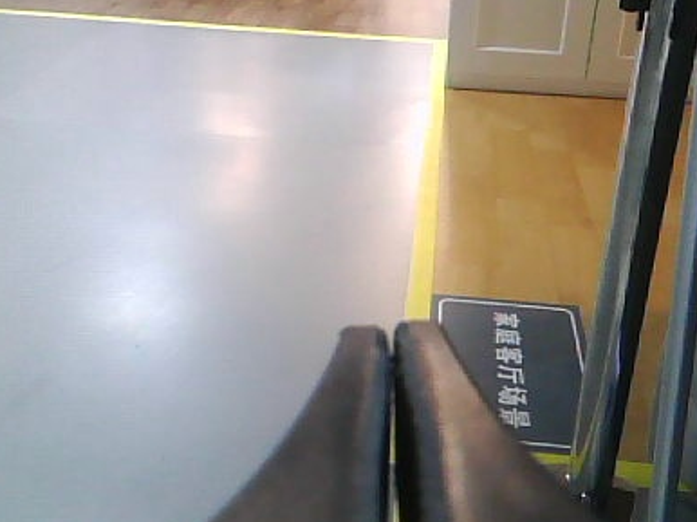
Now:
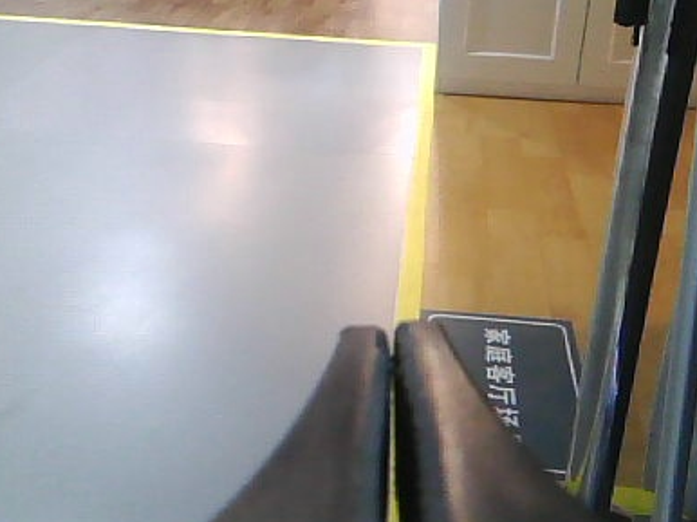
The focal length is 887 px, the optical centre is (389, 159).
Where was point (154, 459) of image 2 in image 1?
[174, 433]
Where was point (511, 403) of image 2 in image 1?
[520, 383]
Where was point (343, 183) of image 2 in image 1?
[355, 174]
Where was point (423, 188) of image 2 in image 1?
[433, 179]
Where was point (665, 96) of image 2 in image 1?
[667, 81]
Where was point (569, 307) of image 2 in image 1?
[576, 293]
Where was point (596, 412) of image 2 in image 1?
[599, 393]
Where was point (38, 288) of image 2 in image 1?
[60, 271]
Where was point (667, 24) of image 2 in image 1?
[669, 11]
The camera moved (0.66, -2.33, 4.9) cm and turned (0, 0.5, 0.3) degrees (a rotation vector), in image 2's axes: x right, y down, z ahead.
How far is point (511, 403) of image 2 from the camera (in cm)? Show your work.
In image 1: (520, 383)
Lens distortion: small
Without the rotation = (520, 383) rotated by (0, -0.5, -0.3) degrees = (513, 382)
Shift in y = 382 - 403 = -21 px
Pixels from centre = 382 - 159 = 223 px
Depth = (focal length * move down - pixels from centre * move ahead) / shift = (887 * (-2.33) - 223 * 4.9) / (-21) = (-2066.71 - 1092.7) / (-21) = -3159.41 / (-21) = 150.4 cm
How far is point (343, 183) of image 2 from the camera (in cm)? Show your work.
In image 1: (355, 174)
Lens distortion: small
Without the rotation = (355, 174) rotated by (0, -0.5, -0.3) degrees = (347, 174)
Shift in y = 174 - 183 = -9 px, too small to triangulate
Depth ≈ 224.1 cm
